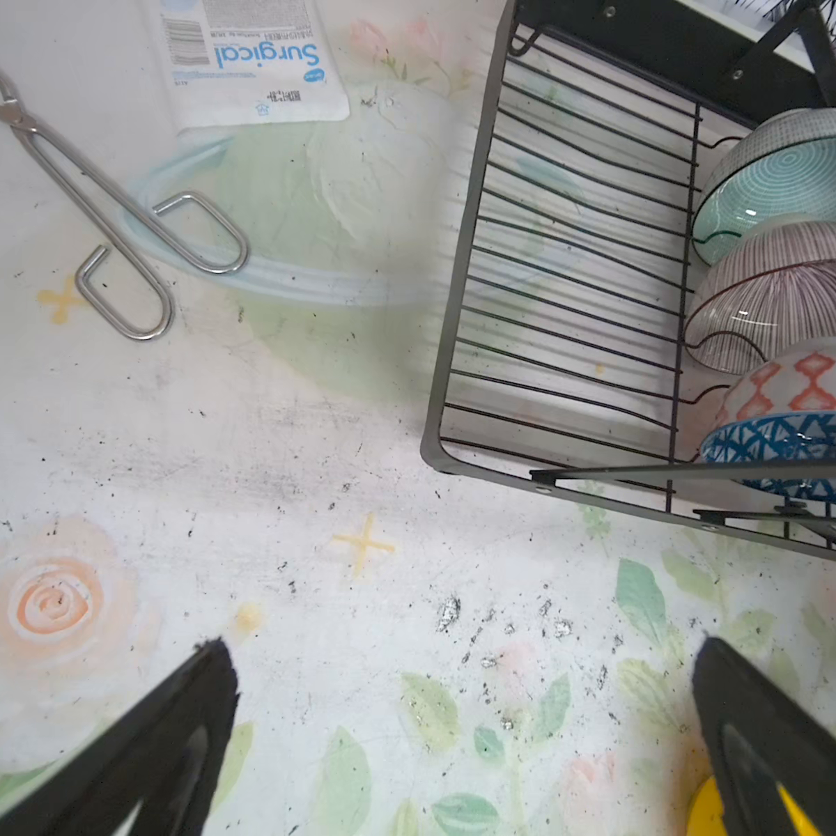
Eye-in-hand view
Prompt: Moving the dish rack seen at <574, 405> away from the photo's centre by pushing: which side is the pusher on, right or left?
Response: left

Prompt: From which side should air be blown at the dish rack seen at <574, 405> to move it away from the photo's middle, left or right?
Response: left

